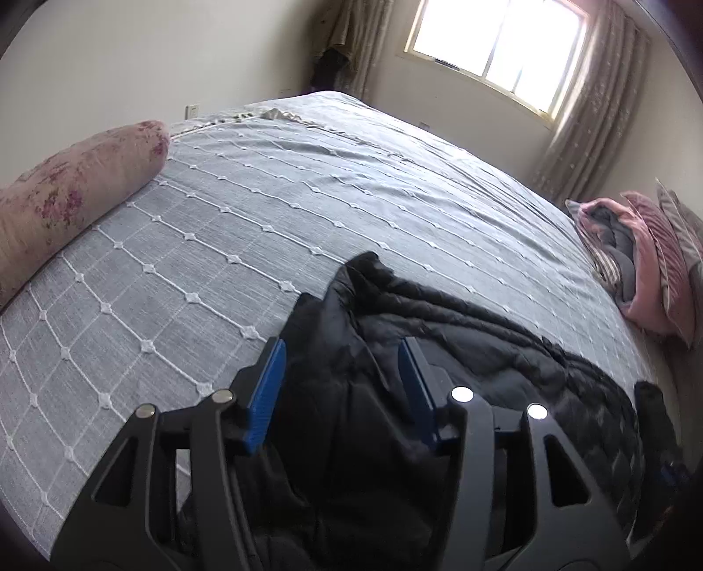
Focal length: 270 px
<question>Given the spot at <325, 200> and the spot at <480, 344>, return the one closer to the camera.</question>
<answer>The spot at <480, 344>, I think.</answer>
<question>For this image, determine the depth of the spot at <183, 155>.</question>
<answer>0.438 m, roughly.</answer>
<question>In terms of distance from the camera, does the spot at <428, 111> exceed the spot at <267, 82>?</question>
<answer>Yep</answer>
<question>Depth reading at the spot at <257, 220>?</question>
<answer>Its depth is about 0.358 m.</answer>
<question>Need depth of the spot at <167, 131> from the camera.</question>
<answer>0.321 m.</answer>
<question>Measure the spot at <257, 220> to the spot at <325, 200>, straight line.</question>
<answer>Approximately 0.128 m.</answer>
